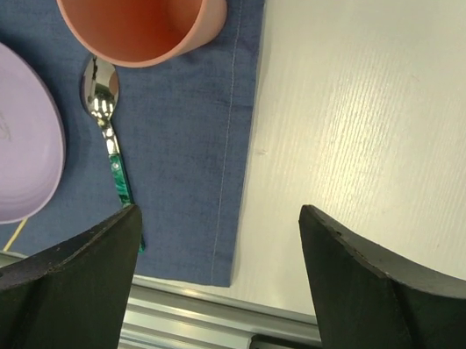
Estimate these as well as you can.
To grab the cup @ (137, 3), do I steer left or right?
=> left
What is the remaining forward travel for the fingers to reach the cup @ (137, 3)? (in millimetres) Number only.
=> 181
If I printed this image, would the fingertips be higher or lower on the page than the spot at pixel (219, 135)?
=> lower
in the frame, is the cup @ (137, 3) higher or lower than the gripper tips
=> higher
